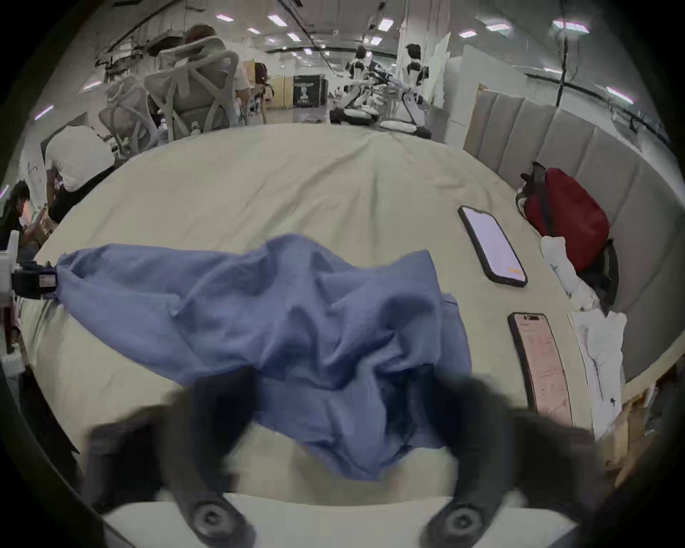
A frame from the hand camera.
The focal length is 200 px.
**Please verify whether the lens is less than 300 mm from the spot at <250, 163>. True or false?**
false

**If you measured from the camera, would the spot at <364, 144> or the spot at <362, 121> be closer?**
the spot at <364, 144>

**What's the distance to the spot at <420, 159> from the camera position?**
480 mm

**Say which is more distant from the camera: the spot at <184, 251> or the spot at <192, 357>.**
the spot at <184, 251>

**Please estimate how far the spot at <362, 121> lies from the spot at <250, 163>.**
3287 mm

